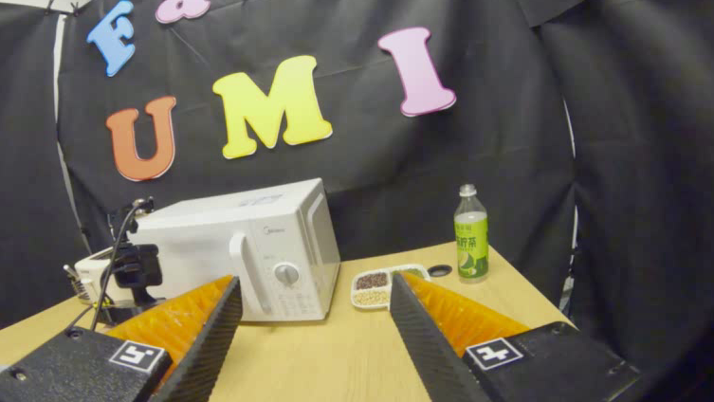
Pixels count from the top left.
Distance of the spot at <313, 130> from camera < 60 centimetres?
no
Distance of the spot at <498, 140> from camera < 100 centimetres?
yes
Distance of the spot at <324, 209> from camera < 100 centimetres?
yes
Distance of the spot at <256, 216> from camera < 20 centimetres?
no
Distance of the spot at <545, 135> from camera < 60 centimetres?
no
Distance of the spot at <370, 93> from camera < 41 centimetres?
no
